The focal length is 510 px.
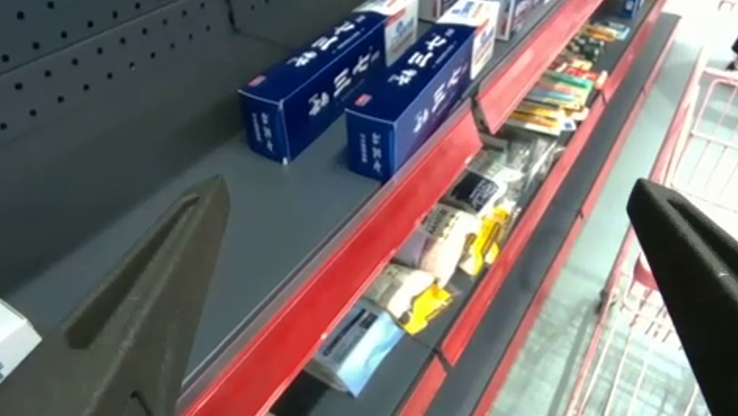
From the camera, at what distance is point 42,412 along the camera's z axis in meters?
0.072

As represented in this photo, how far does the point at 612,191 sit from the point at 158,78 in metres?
1.536

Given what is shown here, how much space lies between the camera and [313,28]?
63.0 centimetres

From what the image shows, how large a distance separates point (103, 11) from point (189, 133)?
0.160 m

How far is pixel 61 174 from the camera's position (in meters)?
0.429

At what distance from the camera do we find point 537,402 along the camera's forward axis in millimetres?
1215

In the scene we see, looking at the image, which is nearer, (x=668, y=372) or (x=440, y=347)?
(x=440, y=347)

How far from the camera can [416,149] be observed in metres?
0.392

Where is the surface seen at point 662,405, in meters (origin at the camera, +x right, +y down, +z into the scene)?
(0.700, 0.472, 1.190)

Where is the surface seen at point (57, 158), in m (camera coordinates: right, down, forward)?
(-0.260, -0.041, 0.446)

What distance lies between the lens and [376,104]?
36.0 cm

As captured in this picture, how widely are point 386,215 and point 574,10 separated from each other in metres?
0.451

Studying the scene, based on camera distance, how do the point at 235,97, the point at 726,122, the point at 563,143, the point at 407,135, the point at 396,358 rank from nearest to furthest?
1. the point at 407,135
2. the point at 235,97
3. the point at 396,358
4. the point at 563,143
5. the point at 726,122

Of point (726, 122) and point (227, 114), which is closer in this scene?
point (227, 114)

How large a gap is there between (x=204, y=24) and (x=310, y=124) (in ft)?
0.882

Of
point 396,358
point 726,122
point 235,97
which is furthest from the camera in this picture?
point 726,122

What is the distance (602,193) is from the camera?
5.480 ft

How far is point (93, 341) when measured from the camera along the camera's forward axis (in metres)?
0.085

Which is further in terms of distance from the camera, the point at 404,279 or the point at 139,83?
the point at 404,279

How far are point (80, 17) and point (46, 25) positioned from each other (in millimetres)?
31

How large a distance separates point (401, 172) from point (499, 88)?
18.6 centimetres

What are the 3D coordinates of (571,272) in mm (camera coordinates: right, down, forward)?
(588, 189, 1469)

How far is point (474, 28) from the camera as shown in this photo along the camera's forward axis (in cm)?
44.3
